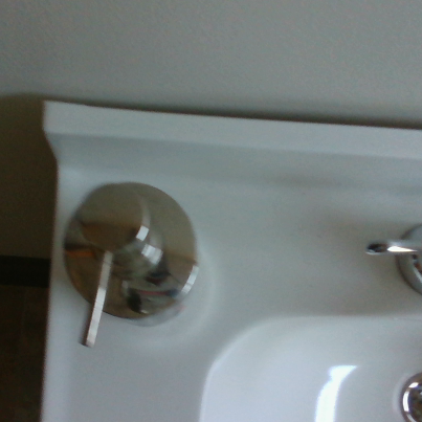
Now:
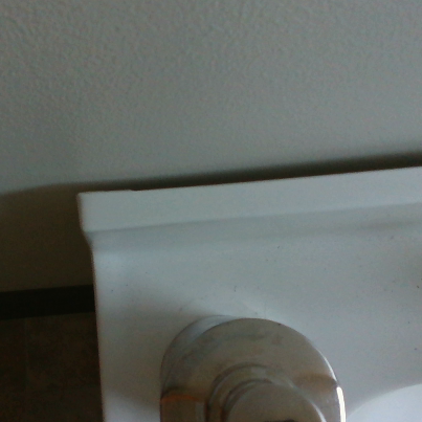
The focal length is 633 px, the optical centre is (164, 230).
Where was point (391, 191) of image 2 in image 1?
[291, 139]
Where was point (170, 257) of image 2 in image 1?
[119, 178]
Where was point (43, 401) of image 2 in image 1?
[32, 366]
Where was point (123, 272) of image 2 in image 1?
[79, 185]
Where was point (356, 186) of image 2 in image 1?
[263, 131]
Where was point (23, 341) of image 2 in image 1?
[23, 308]
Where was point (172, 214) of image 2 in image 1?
[115, 130]
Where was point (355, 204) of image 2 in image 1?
[261, 145]
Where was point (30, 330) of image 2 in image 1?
[31, 298]
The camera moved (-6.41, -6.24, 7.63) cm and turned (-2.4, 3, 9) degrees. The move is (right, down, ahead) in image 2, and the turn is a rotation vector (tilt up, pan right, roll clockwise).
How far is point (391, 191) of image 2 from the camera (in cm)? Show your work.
In image 1: (291, 139)
Lens distortion: small
With the camera's turn undone = (291, 139) rotated by (2.4, -3, -9) degrees = (240, 97)
Disparity in x = 240 - 391 = -151 px
Pixels from centre = 240 - 164 = 76 px
Depth = (focal length * move right - pixels from centre * move ahead) / disparity = (633 * (-6.41) - 76 * 7.63) / (-151) = (-4057.53 - 579.88) / (-151) = -4637.41 / (-151) = 30.7 cm
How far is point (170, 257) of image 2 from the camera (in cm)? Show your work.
In image 1: (119, 178)
Lens distortion: small
With the camera's turn undone = (119, 178) rotated by (2.4, -3, -9) degrees = (76, 161)
Disparity in y = 161 - 257 = -96 px
Pixels from centre = 161 - 230 = -69 px
Depth = (focal length * move down - pixels from centre * move ahead) / disparity = (633 * (-6.24) - (-69) * 7.63) / (-96) = (-3949.92 - (-526.47)) / (-96) = -3423.45 / (-96) = 35.7 cm
